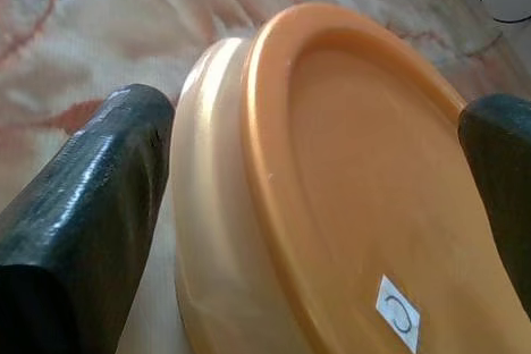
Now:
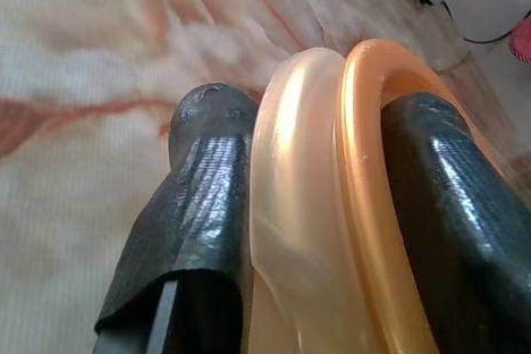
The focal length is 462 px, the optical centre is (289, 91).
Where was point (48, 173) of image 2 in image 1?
hidden
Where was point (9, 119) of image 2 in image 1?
hidden
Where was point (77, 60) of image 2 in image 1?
[147, 65]
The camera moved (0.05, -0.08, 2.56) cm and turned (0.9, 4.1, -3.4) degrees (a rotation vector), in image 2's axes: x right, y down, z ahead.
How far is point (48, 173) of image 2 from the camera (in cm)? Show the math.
Match in image 1: hidden, so can't triangulate
Estimated depth ≈ 11.0 cm
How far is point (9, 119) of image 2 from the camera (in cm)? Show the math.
Match in image 1: hidden, so can't triangulate
Estimated depth ≈ 11.0 cm
